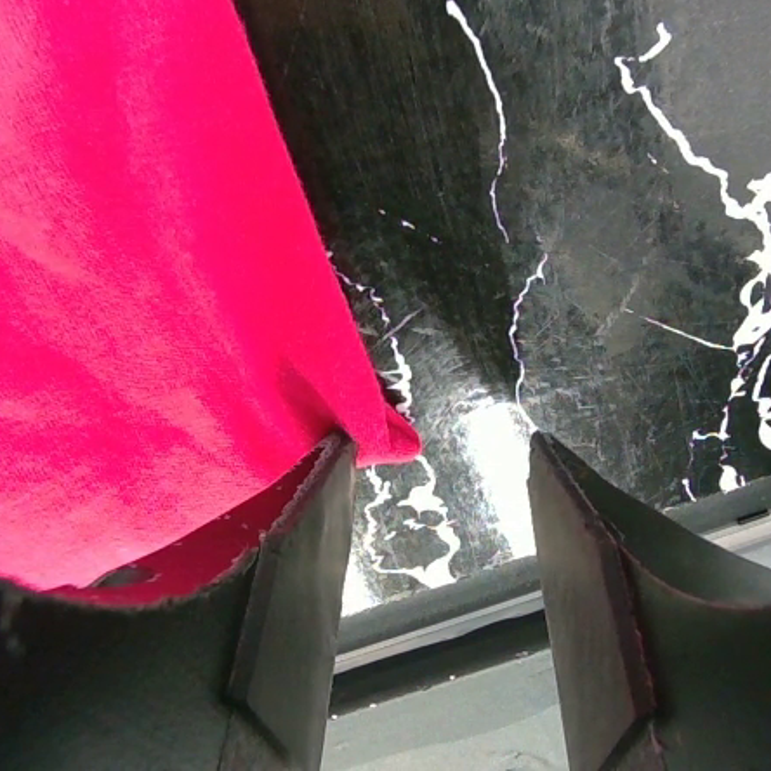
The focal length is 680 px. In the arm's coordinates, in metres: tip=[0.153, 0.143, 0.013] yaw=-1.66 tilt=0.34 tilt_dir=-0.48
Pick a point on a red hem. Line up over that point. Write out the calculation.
Red hem: pixel (379, 433)
Where the gripper would land: (433, 424)
Error right in the picture ≈ -0.012 m
Error up in the picture ≈ 0.004 m
Picture right, in the arm's axes = (cos(yaw), sin(yaw)) = (cos(-1.66), sin(-1.66)) = (-0.089, -0.996)
Picture up, in the arm's axes = (-sin(yaw), cos(yaw)) = (0.996, -0.089)
Move = error right × picture right + error up × picture up = -0.012 × (-0.089, -0.996) + 0.004 × (0.996, -0.089) = (0.005, 0.012) m
Target = tip + move = (0.153, 0.143) + (0.005, 0.012) = (0.158, 0.155) m
Distance to move = √(0.005² + 0.012²) = 0.013 m
Already lined up (within 0.02 m)? 0.013 < 0.02, so yes
